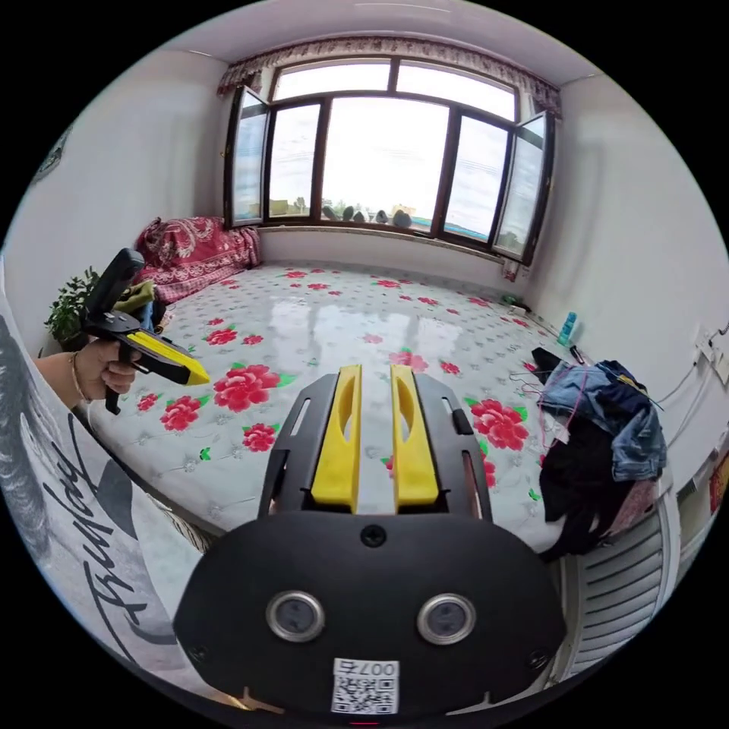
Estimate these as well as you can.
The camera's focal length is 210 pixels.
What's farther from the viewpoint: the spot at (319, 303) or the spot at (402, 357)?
Farther: the spot at (319, 303)
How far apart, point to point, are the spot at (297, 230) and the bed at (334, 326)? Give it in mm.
About 1390 millimetres.
